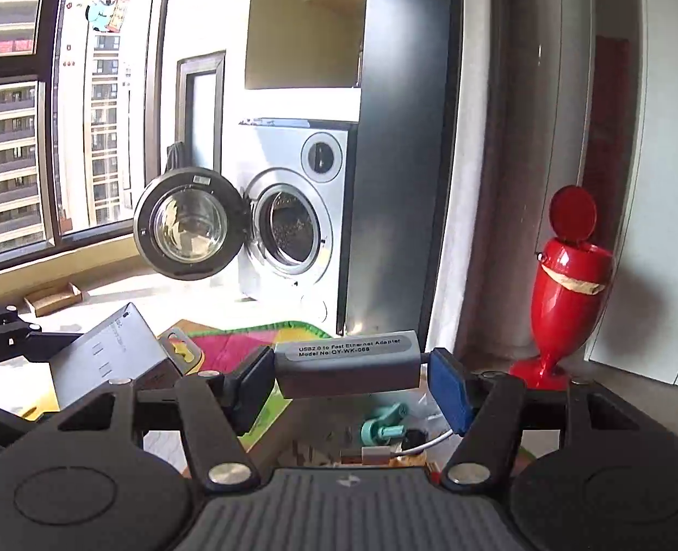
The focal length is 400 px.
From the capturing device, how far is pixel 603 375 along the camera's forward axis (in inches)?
52.92

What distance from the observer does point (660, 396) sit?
1172 mm

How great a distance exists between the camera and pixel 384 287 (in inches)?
56.33

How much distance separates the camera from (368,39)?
3.881 feet

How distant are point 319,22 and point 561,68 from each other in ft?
4.183

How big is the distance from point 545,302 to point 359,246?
2.174ft

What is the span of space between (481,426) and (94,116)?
2414mm

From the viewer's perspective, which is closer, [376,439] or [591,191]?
[376,439]

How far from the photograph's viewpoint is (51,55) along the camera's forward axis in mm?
1425

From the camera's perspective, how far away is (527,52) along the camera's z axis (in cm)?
110.4

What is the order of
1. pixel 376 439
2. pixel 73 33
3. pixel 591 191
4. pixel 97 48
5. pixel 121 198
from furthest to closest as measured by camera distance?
1. pixel 121 198
2. pixel 97 48
3. pixel 73 33
4. pixel 591 191
5. pixel 376 439

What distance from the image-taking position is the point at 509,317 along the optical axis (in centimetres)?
142.2

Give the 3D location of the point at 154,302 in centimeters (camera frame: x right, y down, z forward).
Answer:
(-87.9, 13.5, 179.5)

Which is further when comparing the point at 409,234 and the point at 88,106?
the point at 88,106

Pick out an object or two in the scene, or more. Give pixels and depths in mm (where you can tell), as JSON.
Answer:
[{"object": "colourful play mat", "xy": [236, 344], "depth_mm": 575}, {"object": "white box", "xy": [111, 360]}, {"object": "red bin", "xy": [568, 284], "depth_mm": 1040}, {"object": "washing machine", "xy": [285, 229], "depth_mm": 1780}, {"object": "grey Ethernet adapter", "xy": [348, 363], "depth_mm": 135}]

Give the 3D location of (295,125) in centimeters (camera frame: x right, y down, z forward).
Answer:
(-16.5, -55.9, 144.5)

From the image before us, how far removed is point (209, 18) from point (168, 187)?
36.53 inches

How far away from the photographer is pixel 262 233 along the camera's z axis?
68.81 inches
